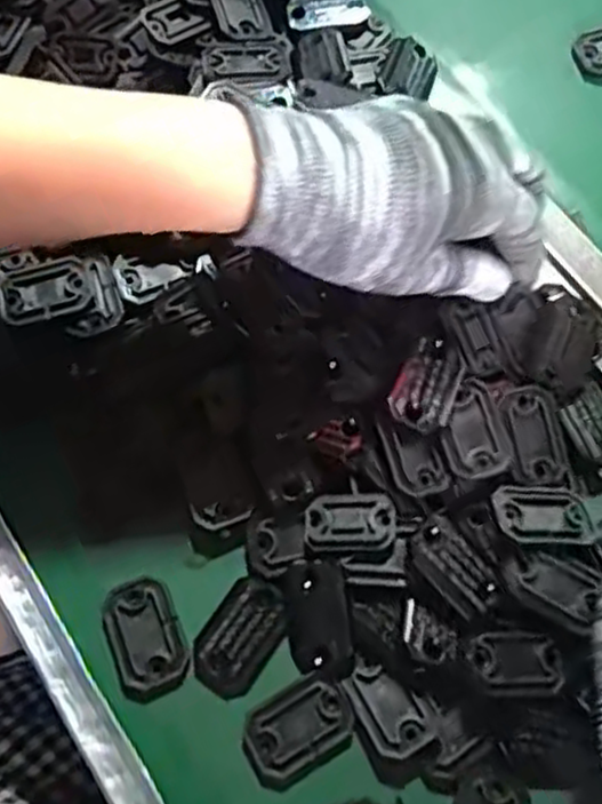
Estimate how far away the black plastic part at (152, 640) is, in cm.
34.4
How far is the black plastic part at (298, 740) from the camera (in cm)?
32.9
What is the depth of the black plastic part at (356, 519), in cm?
34.4
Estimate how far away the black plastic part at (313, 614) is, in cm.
33.7
